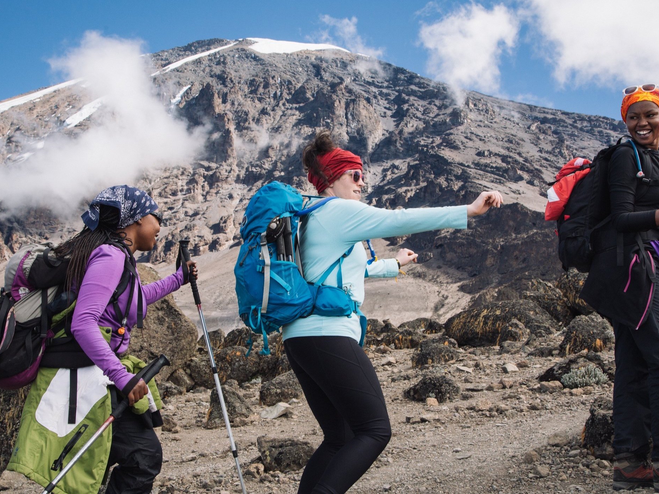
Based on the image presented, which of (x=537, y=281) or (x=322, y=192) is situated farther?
(x=537, y=281)

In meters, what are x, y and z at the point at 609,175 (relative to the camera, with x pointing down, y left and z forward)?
(-0.38, -1.50, 3.25)

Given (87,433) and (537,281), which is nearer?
(87,433)

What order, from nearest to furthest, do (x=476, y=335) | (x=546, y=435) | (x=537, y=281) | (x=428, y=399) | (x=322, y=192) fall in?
(x=322, y=192)
(x=546, y=435)
(x=428, y=399)
(x=476, y=335)
(x=537, y=281)

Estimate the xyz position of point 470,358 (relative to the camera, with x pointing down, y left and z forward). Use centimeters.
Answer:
(160, -202, 869)

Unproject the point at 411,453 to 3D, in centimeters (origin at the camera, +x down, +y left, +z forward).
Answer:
(164, -65, 482)

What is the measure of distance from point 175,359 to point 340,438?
24.3 feet

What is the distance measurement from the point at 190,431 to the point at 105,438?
4.64m

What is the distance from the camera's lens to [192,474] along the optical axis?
195 inches

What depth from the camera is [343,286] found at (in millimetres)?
2712

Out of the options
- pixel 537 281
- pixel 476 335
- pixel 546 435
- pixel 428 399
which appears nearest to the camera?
pixel 546 435

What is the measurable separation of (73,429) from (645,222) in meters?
2.84

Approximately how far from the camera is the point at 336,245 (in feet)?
8.79

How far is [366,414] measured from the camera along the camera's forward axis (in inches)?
100

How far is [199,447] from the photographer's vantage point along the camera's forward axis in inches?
241

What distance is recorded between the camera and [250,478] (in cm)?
465

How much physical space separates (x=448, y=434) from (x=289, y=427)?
2006mm

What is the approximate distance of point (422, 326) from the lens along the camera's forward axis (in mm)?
16061

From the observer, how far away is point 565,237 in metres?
3.38

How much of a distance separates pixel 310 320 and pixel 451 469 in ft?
7.11

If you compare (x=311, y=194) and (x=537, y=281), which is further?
(x=537, y=281)

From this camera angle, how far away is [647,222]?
3010mm

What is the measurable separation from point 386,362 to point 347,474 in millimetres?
7038
